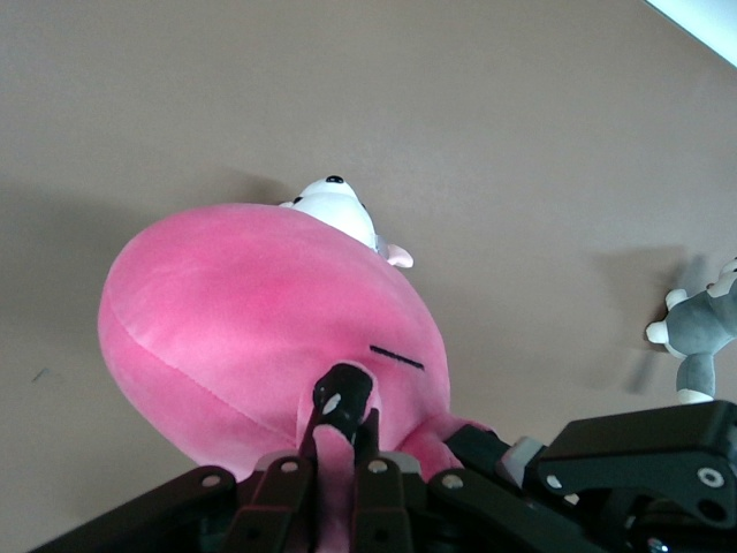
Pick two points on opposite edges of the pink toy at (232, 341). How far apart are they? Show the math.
True size ~ 14.8 cm
Edge pixels: (100, 341), (441, 341)
Size in pixels = 441 - 100 = 341 px
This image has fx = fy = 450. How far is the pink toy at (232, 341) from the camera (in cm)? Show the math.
Depth = focal length * true size / size in pixels = 450 * 14.8 / 341 = 19.5 cm
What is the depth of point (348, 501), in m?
0.117
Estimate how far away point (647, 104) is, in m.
0.697
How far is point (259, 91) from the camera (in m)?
0.486
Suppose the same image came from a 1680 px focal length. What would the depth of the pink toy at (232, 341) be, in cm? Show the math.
Depth = focal length * true size / size in pixels = 1680 * 14.8 / 341 = 72.9 cm
